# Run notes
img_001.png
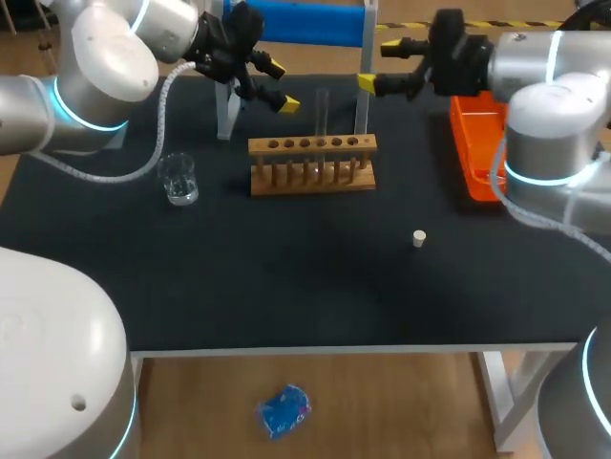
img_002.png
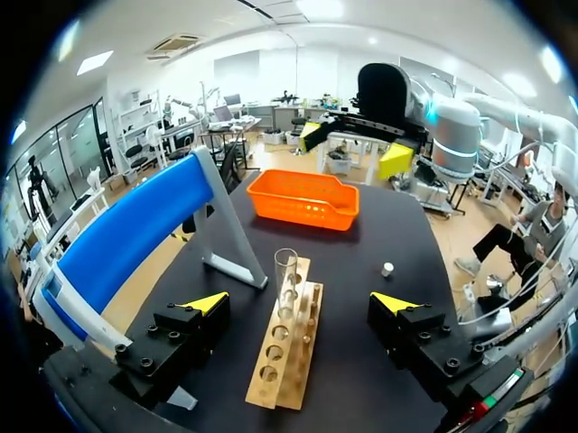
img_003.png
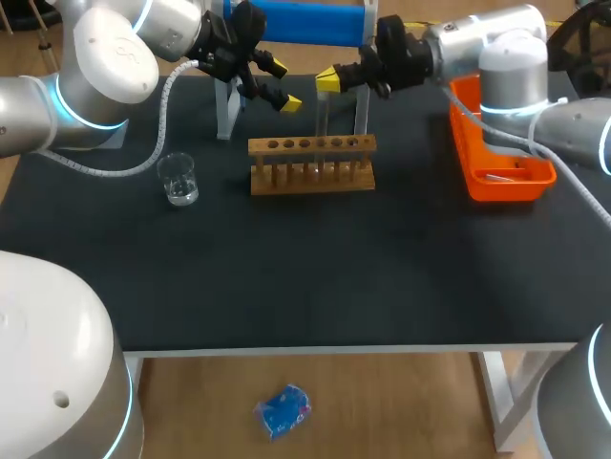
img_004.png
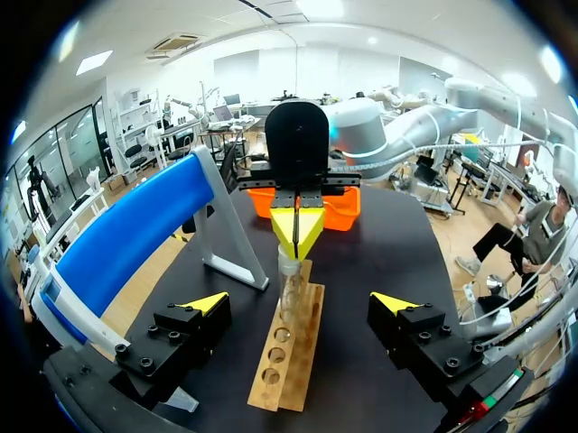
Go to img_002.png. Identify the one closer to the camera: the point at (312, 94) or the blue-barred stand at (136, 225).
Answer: The nearer one is the blue-barred stand at (136, 225).
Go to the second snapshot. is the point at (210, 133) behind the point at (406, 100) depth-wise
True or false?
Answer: True.
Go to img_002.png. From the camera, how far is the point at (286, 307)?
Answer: It's 23.0cm away.
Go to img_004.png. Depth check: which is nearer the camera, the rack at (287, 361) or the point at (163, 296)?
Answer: The closer one is the rack at (287, 361).
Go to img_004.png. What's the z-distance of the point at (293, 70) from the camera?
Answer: Roughly 376.2cm from the viewpoint.
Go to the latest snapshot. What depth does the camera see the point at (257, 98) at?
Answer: Estimated at 447.9cm.
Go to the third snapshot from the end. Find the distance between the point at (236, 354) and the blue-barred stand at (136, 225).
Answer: Looks like 25.1cm.
